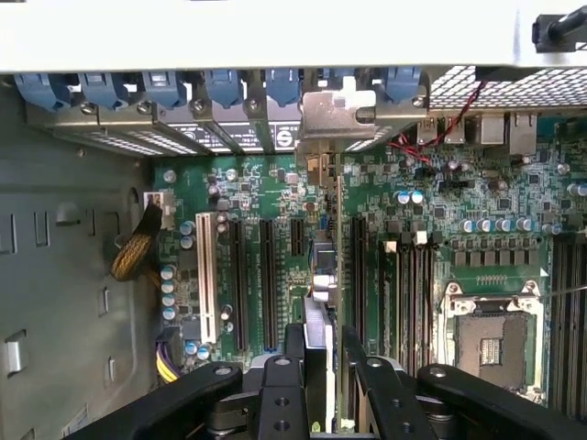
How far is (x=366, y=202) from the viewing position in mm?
246

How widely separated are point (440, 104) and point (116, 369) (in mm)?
233

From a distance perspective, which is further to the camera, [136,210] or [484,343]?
[484,343]

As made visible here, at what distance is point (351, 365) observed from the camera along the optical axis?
11.0 cm

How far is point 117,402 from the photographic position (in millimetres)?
201

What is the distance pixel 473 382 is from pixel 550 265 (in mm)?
207

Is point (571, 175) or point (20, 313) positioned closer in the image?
point (20, 313)

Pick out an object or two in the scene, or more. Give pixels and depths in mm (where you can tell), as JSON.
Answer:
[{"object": "gpu", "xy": [337, 274]}, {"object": "motherboard", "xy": [257, 192], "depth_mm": 245}]

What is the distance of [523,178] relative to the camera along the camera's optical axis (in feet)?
0.811

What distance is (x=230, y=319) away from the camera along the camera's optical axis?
249 millimetres

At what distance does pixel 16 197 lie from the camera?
129mm

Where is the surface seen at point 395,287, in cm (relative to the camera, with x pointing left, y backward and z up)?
(-7.1, -25.0, -4.4)

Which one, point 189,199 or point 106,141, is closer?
point 106,141

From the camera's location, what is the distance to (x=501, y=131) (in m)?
0.216

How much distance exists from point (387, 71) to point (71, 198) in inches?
5.65

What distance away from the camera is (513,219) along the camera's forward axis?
0.817ft

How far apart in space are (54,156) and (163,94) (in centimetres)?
6.5

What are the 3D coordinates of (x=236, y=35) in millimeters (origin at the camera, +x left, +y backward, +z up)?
(14, -90, 47)
